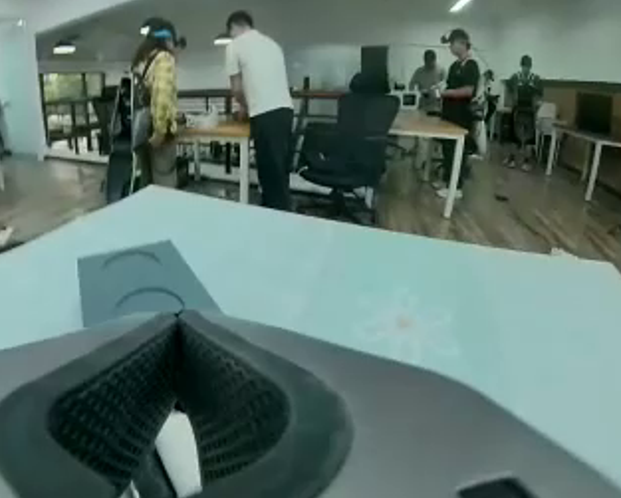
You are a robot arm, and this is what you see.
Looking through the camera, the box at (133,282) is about 0.35 m away.
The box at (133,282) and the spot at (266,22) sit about 6.49 m from each other.
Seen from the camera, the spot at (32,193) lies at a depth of 2.28 m.
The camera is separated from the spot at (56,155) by 3.51 m.
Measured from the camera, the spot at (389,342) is 0.44 m away.
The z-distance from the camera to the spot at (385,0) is 4.92 m.
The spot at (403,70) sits 5.93 m from the camera.
